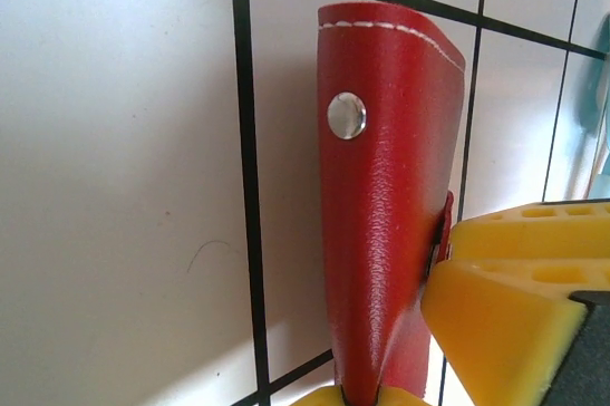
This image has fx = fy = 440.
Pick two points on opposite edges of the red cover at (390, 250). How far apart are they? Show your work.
True size ≈ 7.0 cm
Opposite edges: (390, 5), (390, 385)
Apparent size = 385 - 5 = 380 px
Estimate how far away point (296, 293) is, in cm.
11.7
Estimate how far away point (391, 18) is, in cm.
6.5
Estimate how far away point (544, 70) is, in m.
0.209
